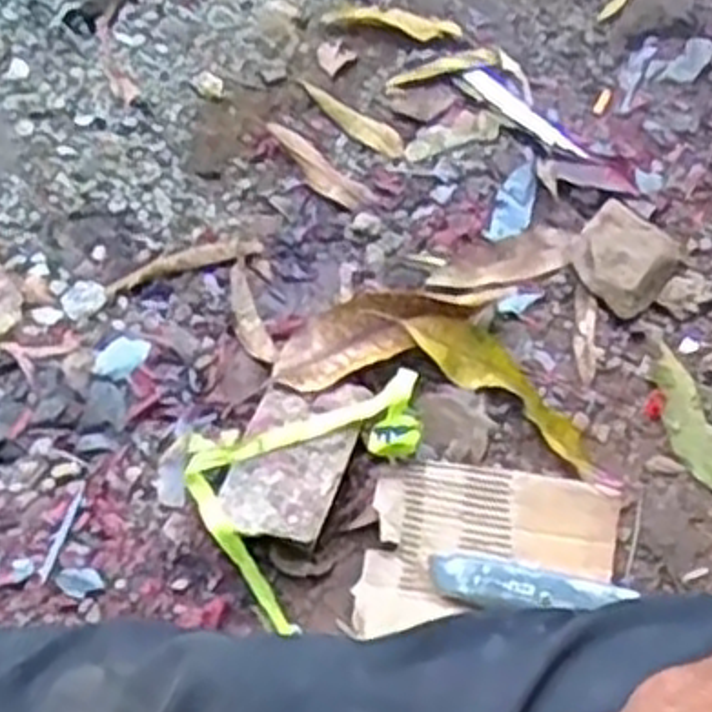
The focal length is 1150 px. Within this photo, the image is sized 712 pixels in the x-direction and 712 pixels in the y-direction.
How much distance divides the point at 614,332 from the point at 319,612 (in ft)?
0.992

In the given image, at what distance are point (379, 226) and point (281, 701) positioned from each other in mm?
513

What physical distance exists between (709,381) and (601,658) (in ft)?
1.384

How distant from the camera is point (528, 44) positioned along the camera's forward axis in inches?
39.54

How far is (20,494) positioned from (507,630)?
1.396ft

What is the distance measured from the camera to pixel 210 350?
83.7 cm

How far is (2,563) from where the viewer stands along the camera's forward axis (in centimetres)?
76.5

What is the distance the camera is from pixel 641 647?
1.494ft

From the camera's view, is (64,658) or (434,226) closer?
(64,658)

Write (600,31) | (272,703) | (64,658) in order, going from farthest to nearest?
(600,31)
(64,658)
(272,703)

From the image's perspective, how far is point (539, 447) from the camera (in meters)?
0.808

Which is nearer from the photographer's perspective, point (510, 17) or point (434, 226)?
point (434, 226)

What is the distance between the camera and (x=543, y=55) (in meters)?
0.996

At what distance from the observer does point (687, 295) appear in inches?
33.96

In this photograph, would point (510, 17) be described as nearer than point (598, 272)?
No

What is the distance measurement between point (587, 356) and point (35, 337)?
401 millimetres

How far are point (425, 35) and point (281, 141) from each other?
0.170 m

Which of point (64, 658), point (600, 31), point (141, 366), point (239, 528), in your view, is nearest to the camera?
point (64, 658)

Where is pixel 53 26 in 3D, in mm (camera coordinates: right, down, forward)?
(-248, -272, 966)

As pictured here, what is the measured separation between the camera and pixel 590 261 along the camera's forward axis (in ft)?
2.839

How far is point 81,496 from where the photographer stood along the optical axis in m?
0.782

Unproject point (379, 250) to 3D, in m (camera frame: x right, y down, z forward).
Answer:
(0.018, -0.081, 0.881)

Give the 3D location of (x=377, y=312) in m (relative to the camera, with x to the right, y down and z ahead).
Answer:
(0.016, -0.031, 0.824)
